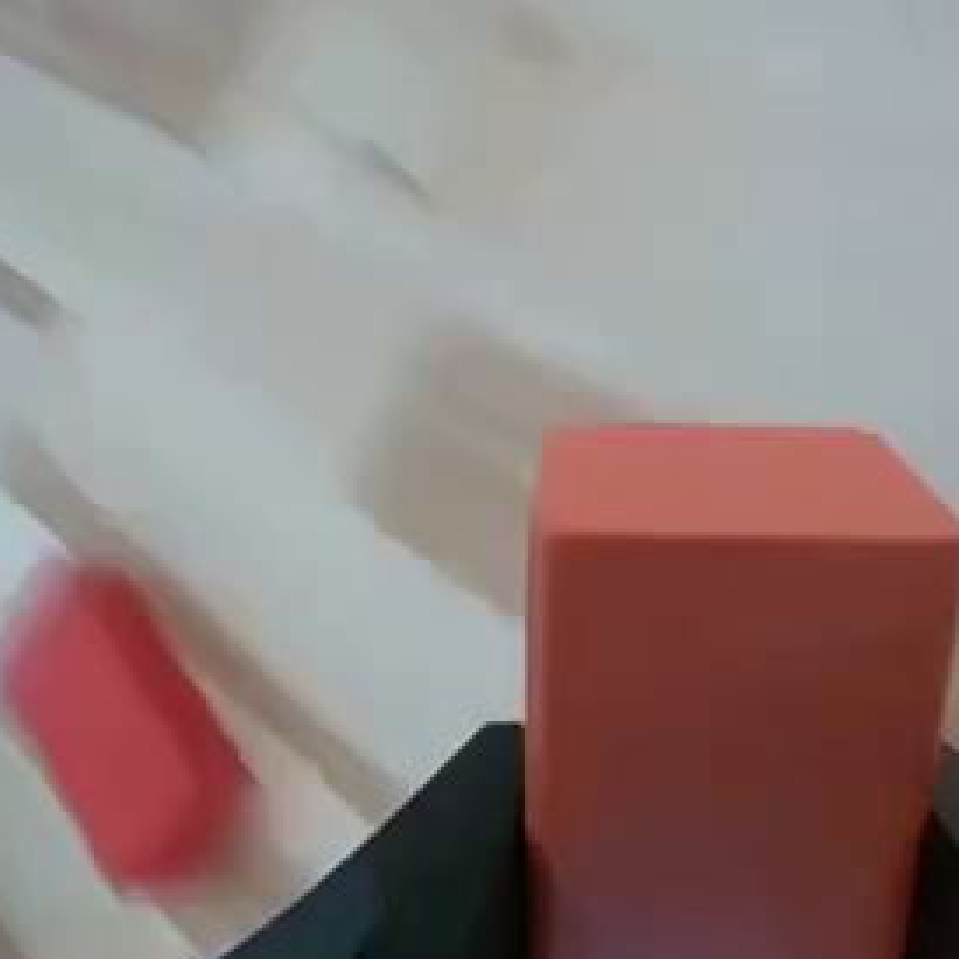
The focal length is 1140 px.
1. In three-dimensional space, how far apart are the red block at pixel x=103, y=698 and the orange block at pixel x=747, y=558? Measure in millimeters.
160 mm
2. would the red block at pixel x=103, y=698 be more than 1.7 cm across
yes
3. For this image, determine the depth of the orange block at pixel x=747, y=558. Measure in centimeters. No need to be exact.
7 cm
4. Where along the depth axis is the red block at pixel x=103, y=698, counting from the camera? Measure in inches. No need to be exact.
8 in
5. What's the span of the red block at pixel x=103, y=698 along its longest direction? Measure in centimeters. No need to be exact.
6 cm
